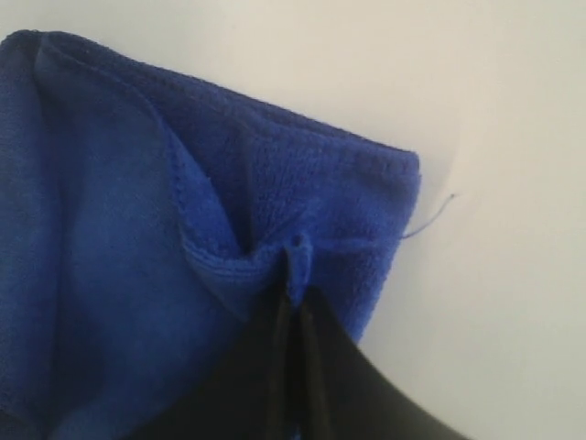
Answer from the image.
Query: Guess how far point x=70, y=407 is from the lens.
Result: ~15.2 cm
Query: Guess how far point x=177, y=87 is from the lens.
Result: ~15.5 cm
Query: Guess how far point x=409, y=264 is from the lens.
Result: ~13.2 cm
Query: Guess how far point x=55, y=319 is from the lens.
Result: ~15.8 cm
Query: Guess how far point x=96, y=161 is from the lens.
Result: ~16.4 cm
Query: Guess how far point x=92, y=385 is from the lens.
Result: ~15.1 cm
